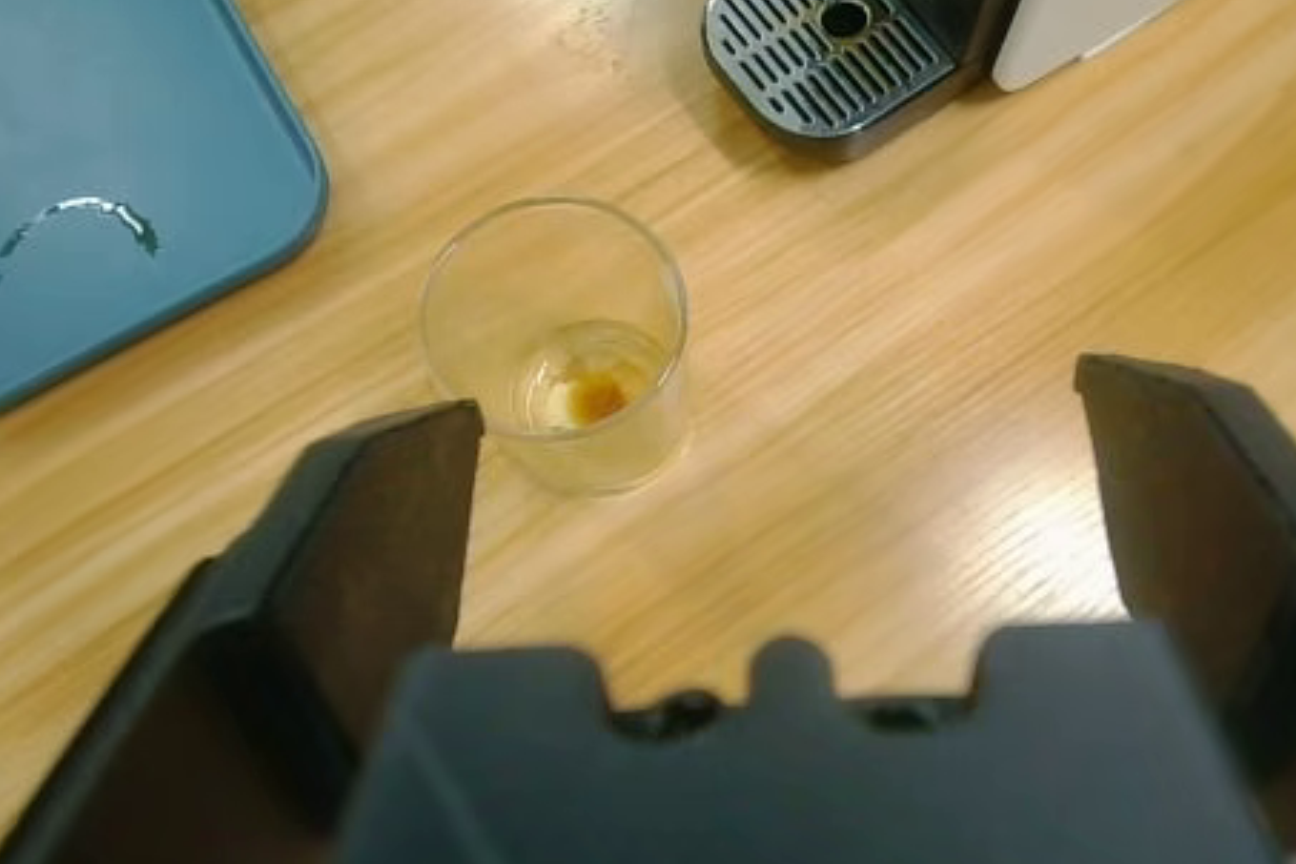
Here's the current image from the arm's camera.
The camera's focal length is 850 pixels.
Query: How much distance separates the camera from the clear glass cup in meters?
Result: Close to 0.303 meters.
